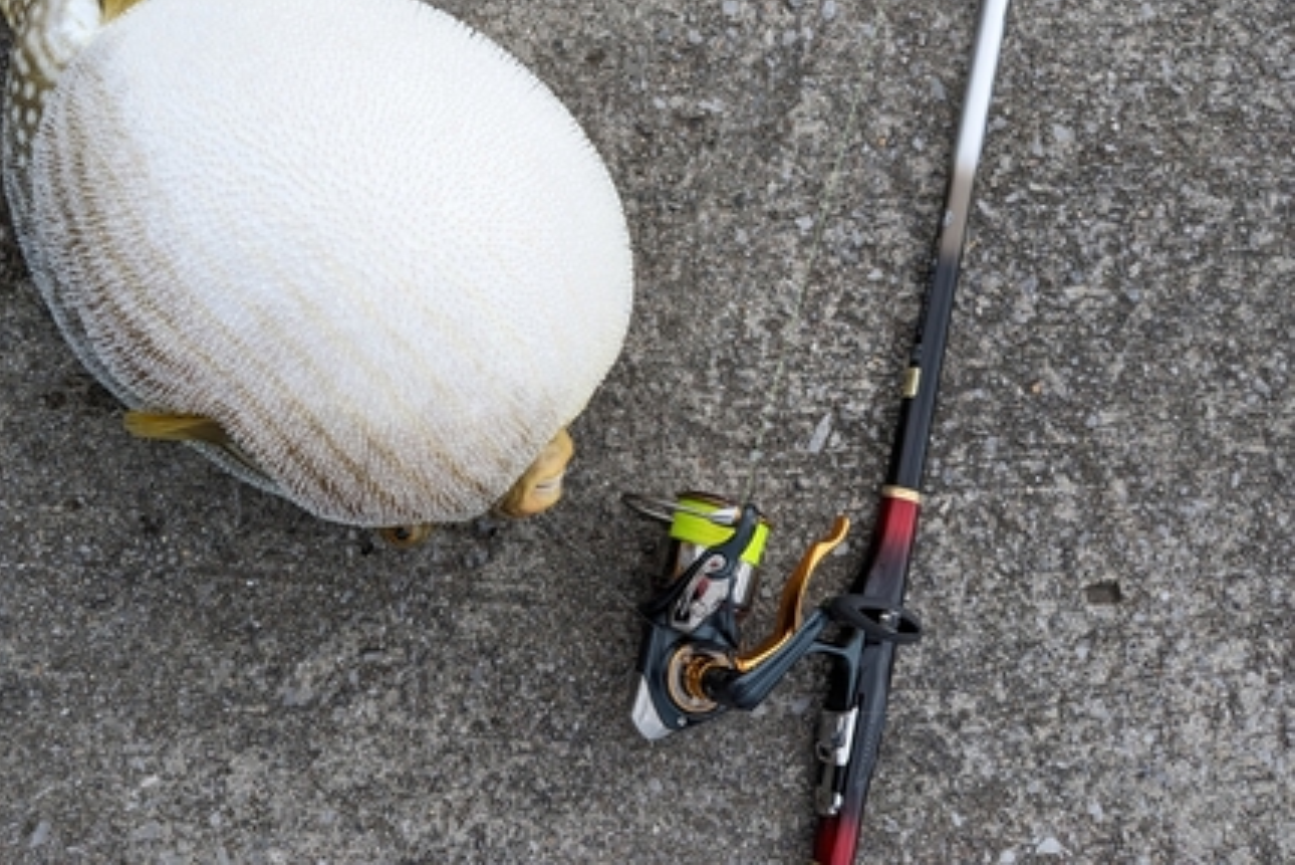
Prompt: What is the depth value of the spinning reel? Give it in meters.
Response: 0.912 meters.

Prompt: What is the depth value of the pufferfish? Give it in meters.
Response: 0.751 meters.

